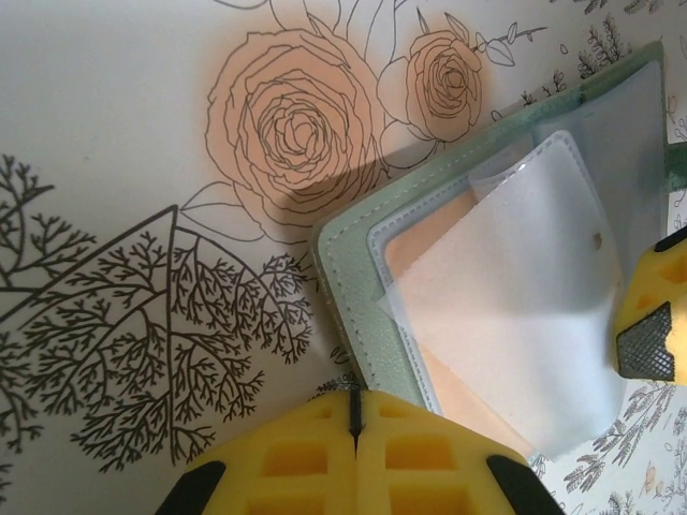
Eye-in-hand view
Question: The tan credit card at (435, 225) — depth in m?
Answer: 0.100 m

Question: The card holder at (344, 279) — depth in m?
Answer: 0.088 m

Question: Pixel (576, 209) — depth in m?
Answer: 0.129 m

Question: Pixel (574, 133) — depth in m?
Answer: 0.127 m

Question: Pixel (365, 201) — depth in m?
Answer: 0.089 m

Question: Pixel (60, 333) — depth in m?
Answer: 0.065 m

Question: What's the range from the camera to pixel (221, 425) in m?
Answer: 0.082 m

